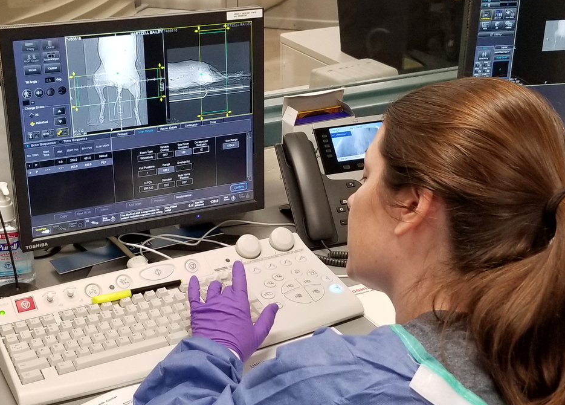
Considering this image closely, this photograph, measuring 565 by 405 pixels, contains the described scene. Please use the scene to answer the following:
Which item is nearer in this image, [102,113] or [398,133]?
[398,133]

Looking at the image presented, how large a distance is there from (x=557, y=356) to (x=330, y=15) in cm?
164

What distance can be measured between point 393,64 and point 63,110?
119cm

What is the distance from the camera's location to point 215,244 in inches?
52.5

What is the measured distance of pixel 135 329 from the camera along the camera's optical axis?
38.8 inches

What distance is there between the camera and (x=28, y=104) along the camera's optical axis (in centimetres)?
107

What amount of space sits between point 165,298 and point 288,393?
0.40 m

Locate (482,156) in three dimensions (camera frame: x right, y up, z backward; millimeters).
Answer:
(221, 51, -713)

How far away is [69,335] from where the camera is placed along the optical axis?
0.96m

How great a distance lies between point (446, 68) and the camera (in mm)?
2002

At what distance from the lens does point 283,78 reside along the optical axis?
184 cm

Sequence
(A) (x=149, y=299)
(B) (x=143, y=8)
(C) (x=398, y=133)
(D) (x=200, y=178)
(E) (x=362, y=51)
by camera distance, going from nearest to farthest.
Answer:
1. (C) (x=398, y=133)
2. (A) (x=149, y=299)
3. (D) (x=200, y=178)
4. (B) (x=143, y=8)
5. (E) (x=362, y=51)

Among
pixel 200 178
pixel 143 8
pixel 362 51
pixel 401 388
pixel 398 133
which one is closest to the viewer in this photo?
pixel 401 388

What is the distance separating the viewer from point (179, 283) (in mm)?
1097

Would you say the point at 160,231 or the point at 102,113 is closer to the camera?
the point at 102,113

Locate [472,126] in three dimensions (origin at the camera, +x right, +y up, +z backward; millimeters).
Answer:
(215, 86, -728)

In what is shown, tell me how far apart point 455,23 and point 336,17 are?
1.24ft

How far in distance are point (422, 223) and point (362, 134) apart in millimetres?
678

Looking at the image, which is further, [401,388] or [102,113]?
[102,113]

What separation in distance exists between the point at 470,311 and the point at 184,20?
728 mm

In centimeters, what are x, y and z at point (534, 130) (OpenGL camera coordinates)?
(29, 8, -73)

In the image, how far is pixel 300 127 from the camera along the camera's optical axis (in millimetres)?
1412

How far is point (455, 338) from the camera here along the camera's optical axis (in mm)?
709
